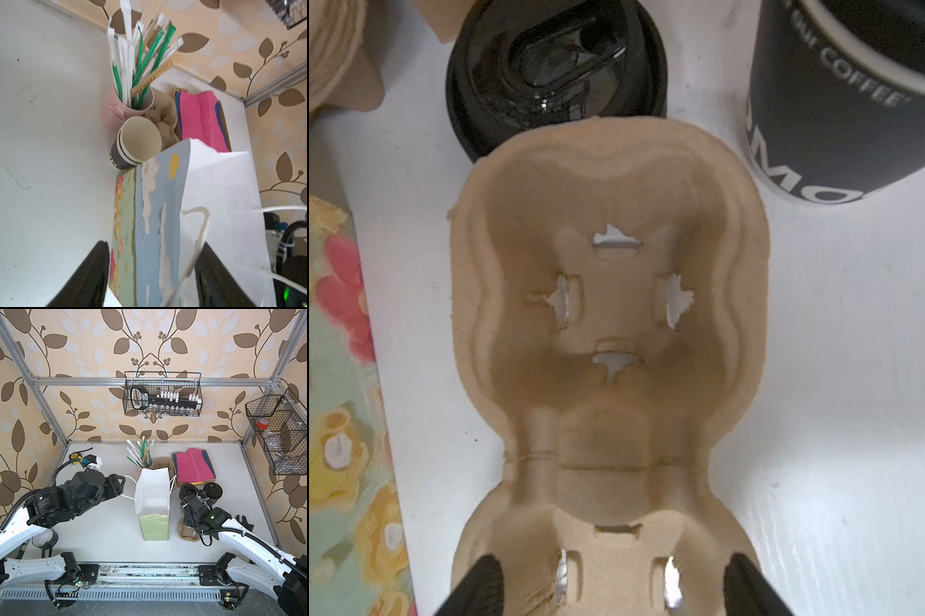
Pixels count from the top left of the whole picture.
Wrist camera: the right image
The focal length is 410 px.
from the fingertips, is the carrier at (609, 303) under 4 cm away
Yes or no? No.
